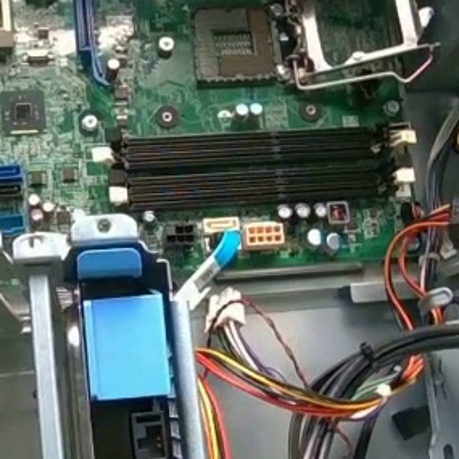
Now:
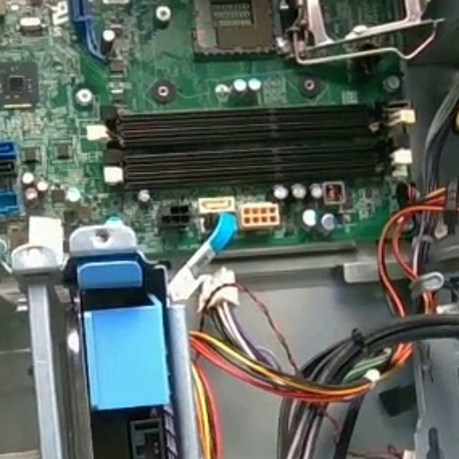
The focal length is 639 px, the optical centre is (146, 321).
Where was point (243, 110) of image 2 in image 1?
[246, 134]
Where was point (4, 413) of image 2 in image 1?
[8, 436]
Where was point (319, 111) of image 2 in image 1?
[321, 134]
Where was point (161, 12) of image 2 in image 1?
[164, 42]
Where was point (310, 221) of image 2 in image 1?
[315, 240]
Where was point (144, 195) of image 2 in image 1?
[149, 216]
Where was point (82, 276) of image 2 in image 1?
[82, 263]
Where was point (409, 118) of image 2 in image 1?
[410, 138]
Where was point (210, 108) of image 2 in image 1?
[213, 132]
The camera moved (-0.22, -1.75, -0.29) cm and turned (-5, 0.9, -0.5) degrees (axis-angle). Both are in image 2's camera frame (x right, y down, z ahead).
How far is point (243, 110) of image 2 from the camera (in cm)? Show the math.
Same point in image 1: (246, 134)
Lens distortion: small
Corrected for the turn = (246, 134) rotated by (5, -0.9, 0.5) degrees = (241, 73)
Parallax in y = 73 - 110 = -37 px
Pixels from centre = 73 - 321 = -248 px
Depth = (focal length · move down - pixels from centre · move ahead) / parallax = (639 · (-1.75) - (-248) · (-0.29)) / (-37) = (-1118.25 - 71.92) / (-37) = -1190.17 / (-37) = 32.2 cm
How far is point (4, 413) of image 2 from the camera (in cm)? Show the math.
Same point in image 1: (8, 436)
Lens distortion: small
Corrected for the turn = (8, 436) rotated by (5, -0.9, 0.5) degrees = (-2, 378)
Parallax in y = 378 - 413 = -35 px
Pixels from centre = 378 - 321 = 57 px
Depth = (focal length · move down - pixels from centre · move ahead) / parallax = (639 · (-1.75) - 57 · (-0.29)) / (-35) = (-1118.25 - (-16.53)) / (-35) = -1101.72 / (-35) = 31.5 cm
